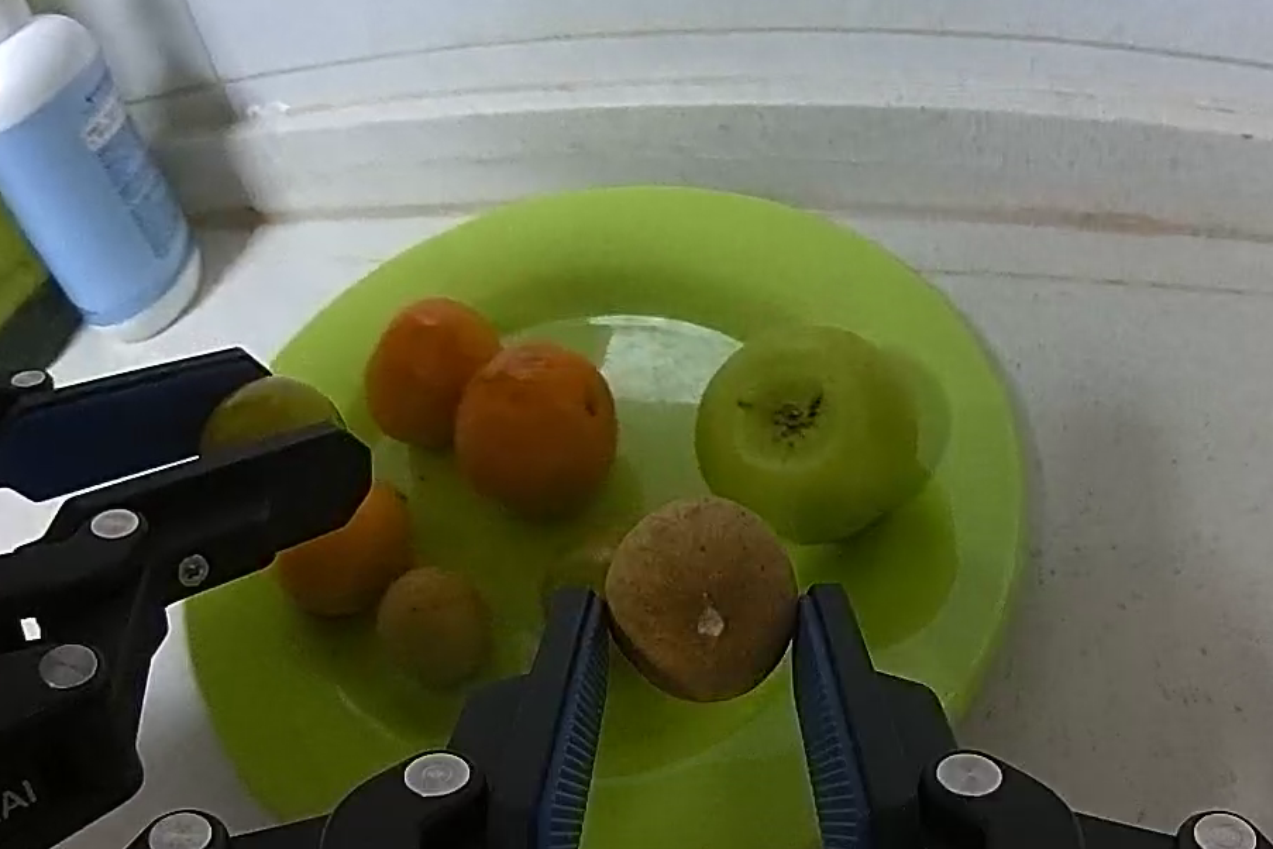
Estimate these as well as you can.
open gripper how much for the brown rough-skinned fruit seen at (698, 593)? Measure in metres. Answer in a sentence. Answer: The physical width of the brown rough-skinned fruit seen at (698, 593) comes out to 0.027 metres.
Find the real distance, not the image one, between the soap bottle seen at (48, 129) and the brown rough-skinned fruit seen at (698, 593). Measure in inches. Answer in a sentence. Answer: Measured in 3D, the distance from the soap bottle seen at (48, 129) to the brown rough-skinned fruit seen at (698, 593) is 10.8 inches.
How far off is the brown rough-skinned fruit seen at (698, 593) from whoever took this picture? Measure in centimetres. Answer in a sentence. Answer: The brown rough-skinned fruit seen at (698, 593) lies at roughly 11.1 centimetres from the camera.
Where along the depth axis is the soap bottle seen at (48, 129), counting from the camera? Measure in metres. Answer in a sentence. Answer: From the viewpoint of this photo, the soap bottle seen at (48, 129) is 0.228 metres away.
